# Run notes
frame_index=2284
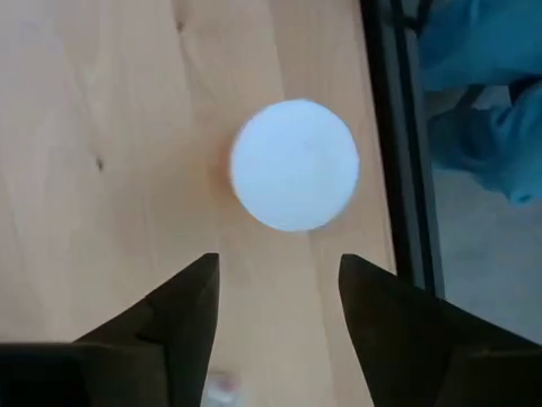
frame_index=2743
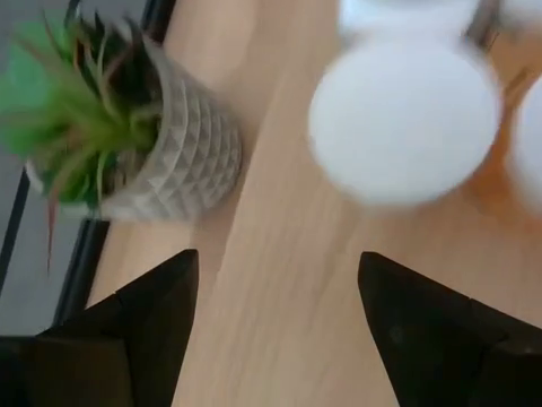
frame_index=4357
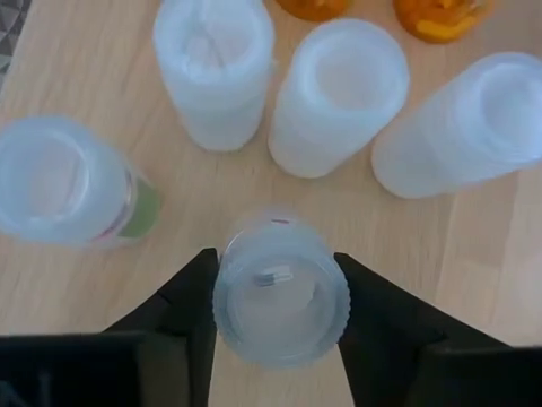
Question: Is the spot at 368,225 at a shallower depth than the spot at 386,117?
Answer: No

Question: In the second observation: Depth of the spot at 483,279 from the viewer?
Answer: 5.5 in

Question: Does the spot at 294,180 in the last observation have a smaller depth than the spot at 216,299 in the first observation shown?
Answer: No

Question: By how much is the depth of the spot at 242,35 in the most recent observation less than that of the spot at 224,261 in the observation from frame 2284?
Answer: 3.7 in

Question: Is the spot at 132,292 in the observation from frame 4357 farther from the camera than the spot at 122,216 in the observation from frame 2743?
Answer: No

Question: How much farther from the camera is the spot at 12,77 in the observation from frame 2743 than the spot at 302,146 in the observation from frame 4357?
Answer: 3.8 in

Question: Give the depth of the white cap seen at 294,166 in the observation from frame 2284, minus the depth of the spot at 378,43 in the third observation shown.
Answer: 1.0 in

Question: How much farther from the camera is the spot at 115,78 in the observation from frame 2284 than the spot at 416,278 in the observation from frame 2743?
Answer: 3.2 in

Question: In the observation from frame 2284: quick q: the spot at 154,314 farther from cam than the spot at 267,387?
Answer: No

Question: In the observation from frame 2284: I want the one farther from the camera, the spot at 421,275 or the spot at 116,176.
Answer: The spot at 421,275

